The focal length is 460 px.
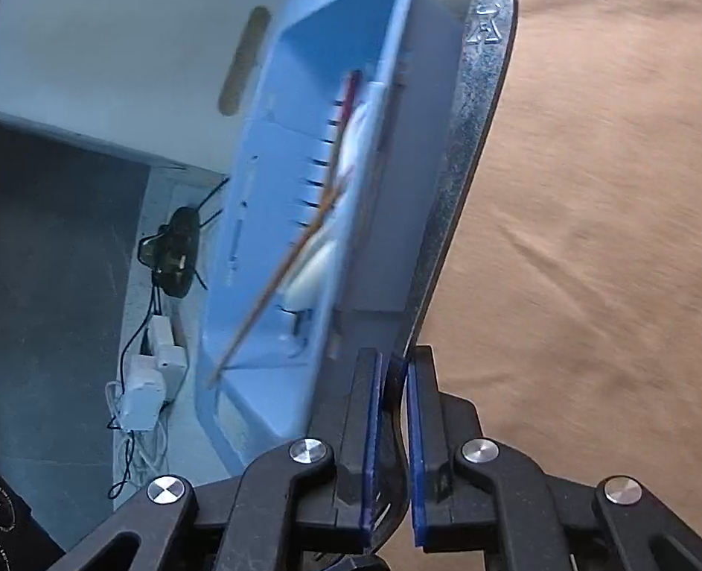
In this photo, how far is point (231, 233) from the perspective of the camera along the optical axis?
357 mm

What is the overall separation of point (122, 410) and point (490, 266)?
0.553 metres

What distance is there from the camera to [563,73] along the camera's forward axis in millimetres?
172

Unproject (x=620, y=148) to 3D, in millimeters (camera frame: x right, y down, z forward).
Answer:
(106, -52, 153)

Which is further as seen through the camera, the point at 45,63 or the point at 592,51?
the point at 45,63

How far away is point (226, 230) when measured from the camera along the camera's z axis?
35.5cm

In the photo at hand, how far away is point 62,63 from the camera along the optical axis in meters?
0.393

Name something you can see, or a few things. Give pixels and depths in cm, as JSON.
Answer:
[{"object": "white board", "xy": [108, 21], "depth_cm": 40.3}]

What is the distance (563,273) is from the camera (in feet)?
0.560

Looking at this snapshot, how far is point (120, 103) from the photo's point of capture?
1.460 ft

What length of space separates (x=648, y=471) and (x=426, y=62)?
0.213 metres

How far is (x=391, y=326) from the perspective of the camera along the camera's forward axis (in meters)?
0.242

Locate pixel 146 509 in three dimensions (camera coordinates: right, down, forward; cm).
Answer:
(-3.6, 4.0, 6.8)

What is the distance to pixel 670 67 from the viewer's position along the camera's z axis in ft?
0.440

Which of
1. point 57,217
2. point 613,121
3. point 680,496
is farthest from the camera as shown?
point 57,217

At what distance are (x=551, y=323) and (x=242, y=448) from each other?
0.641ft

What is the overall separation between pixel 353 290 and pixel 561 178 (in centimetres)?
10.8

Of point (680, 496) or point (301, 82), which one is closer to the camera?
point (680, 496)
